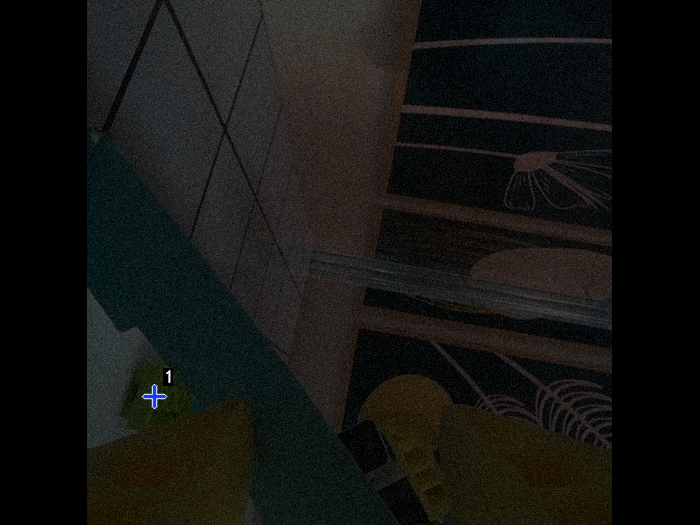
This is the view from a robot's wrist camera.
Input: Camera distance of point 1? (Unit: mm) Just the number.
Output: 217
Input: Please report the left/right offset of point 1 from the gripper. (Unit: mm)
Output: 94 left
